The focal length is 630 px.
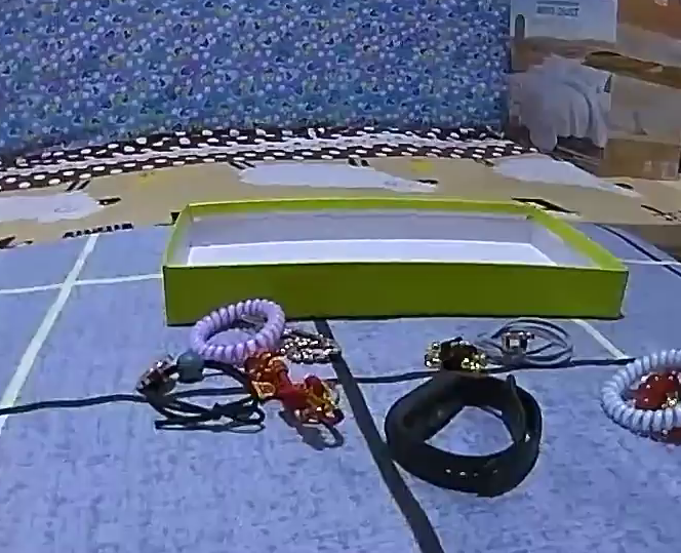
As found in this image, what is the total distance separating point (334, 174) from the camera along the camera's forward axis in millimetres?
1162

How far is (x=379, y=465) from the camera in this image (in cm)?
22.2

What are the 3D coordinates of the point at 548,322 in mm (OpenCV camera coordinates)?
(116, 22, 340)

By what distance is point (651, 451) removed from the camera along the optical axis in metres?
0.234

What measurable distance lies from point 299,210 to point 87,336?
206 millimetres

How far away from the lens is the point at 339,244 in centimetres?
47.8

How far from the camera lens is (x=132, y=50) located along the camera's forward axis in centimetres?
137.9

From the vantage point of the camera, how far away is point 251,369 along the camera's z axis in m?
0.275

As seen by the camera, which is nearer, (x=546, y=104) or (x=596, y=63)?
(x=596, y=63)

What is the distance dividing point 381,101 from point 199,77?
46.1 cm

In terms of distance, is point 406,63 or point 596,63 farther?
point 406,63

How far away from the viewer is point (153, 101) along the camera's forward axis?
143.4cm

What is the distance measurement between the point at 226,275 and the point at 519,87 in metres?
1.483

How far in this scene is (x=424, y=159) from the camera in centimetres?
137.2

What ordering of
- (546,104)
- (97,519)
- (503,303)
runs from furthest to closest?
1. (546,104)
2. (503,303)
3. (97,519)

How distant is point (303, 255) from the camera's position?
0.453 meters

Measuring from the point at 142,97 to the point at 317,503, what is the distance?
1403 millimetres

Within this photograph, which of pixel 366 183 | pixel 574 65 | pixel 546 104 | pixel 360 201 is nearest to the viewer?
pixel 360 201

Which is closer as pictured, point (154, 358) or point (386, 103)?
point (154, 358)

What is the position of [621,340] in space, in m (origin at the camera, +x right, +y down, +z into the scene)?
(0.164, 0.030, 0.345)

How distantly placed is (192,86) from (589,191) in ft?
3.013

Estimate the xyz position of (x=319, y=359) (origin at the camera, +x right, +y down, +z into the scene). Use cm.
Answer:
(-1.0, 4.0, 30.1)

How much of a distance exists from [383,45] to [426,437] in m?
1.477
